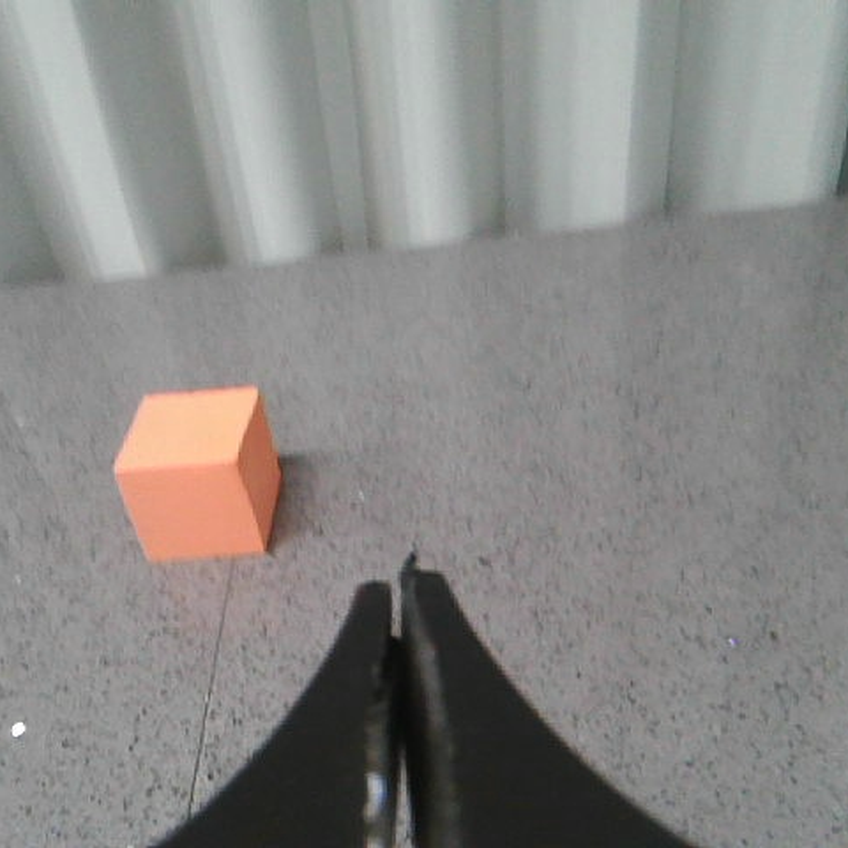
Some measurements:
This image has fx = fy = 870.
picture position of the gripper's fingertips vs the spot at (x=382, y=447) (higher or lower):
Lower
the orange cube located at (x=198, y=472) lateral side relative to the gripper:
Left
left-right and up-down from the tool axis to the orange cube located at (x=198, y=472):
Left: 3.6 inches / down: 4.0 inches
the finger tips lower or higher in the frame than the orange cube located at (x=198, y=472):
Lower
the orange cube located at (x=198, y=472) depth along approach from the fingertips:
10.6 inches
